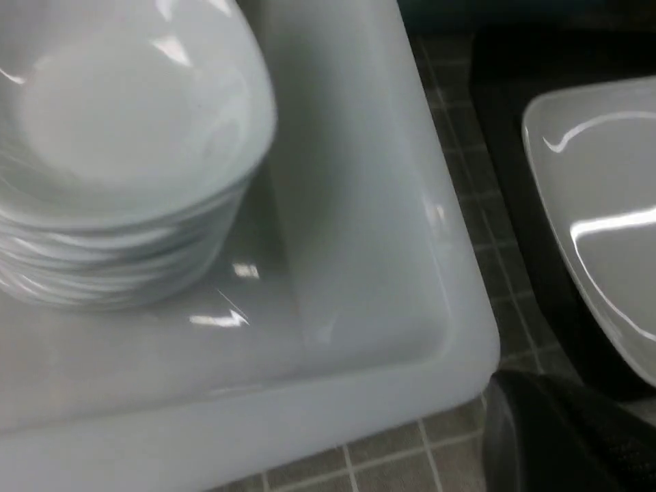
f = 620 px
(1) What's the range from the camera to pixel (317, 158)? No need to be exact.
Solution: 34 cm
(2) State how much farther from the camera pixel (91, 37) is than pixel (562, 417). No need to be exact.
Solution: 18 cm
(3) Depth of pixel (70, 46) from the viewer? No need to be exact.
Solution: 26 cm
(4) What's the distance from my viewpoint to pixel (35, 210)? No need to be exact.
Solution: 21 cm
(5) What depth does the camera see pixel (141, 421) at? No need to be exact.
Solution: 19 cm
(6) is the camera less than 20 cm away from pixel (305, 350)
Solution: nope
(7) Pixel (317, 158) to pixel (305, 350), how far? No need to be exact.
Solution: 11 cm
